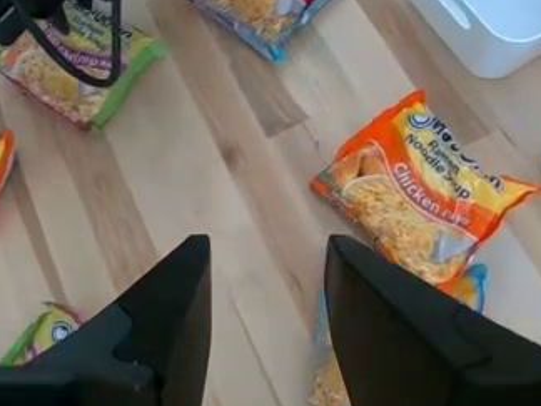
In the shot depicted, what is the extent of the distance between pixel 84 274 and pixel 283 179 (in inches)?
7.66

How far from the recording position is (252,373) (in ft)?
1.434

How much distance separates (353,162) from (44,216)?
28.3cm

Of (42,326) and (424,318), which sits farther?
(42,326)

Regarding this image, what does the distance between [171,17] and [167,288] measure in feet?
1.593

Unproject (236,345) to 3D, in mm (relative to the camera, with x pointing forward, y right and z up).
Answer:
(443, -29, -114)

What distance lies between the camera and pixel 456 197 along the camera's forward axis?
0.401 m

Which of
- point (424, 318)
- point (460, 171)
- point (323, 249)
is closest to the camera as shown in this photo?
point (424, 318)

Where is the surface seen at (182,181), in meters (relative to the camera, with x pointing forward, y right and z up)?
(0.478, -0.079, 0.020)

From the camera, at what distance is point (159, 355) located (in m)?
0.064

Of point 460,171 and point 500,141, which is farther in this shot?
point 500,141

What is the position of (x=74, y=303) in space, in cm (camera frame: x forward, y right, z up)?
(46.4, -17.3, -8.8)

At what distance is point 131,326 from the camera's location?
0.068m

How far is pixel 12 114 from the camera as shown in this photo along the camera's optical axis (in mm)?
512

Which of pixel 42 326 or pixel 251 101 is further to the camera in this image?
pixel 251 101

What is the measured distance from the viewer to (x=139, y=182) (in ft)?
1.581

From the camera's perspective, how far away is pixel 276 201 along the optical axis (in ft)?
1.527

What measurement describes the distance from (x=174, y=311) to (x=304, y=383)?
38.1 centimetres

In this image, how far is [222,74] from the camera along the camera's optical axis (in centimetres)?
49.7

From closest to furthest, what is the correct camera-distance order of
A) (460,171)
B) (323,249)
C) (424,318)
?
(424,318) < (460,171) < (323,249)

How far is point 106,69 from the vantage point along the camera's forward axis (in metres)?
0.470

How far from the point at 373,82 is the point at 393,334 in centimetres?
42.6
